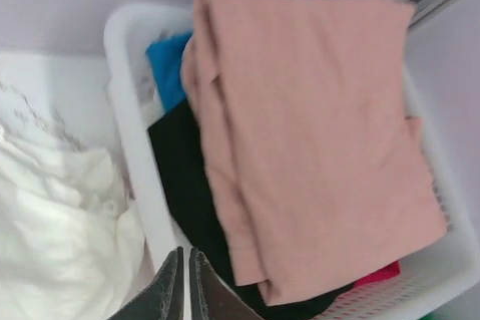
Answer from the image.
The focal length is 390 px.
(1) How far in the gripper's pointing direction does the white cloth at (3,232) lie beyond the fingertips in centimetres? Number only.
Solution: 9.2
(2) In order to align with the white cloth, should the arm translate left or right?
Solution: left
